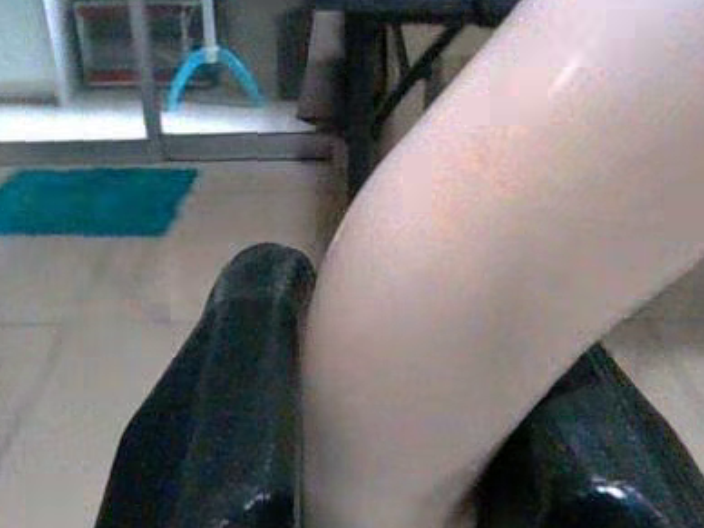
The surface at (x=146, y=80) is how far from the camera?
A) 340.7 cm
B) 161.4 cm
B)
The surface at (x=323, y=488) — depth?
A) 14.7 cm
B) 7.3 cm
B)
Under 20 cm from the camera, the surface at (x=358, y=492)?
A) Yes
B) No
A)
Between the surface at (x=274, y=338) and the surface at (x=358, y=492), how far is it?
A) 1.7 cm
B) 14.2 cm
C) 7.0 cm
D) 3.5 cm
A)
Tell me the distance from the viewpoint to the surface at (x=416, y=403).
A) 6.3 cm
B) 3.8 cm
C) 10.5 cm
A)
